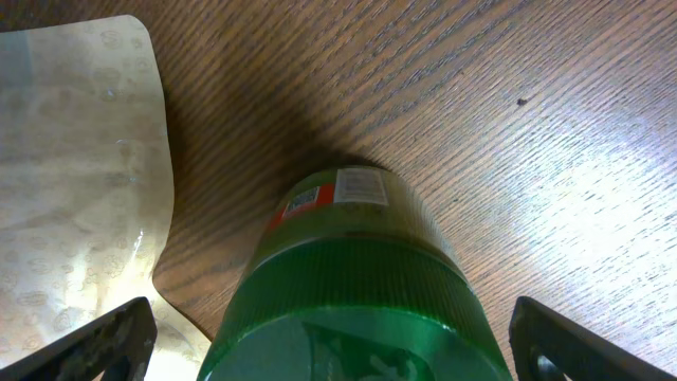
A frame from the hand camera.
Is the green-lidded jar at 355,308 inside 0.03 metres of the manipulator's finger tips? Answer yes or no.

No

